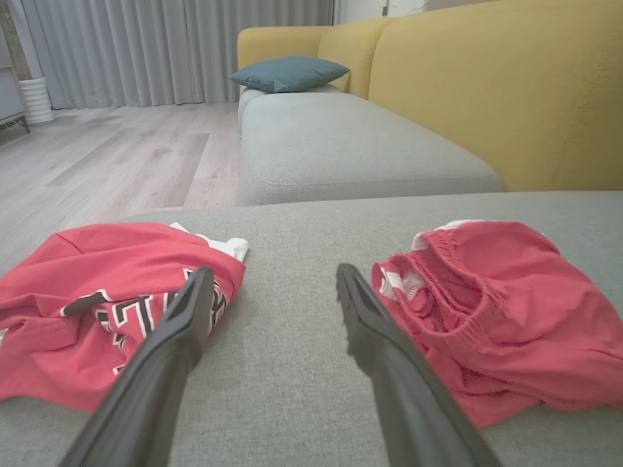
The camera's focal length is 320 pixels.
Can you tell me whether the pale wood-plank floor at <52, 168> or pixel <609, 21> is closer to the camera? Use a full sentence. (Use "skip" if it's out of view.) Answer: Between the pale wood-plank floor at <52, 168> and pixel <609, 21>, the one that comes first in depth is pixel <609, 21>.
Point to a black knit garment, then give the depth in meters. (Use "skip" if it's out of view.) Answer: skip
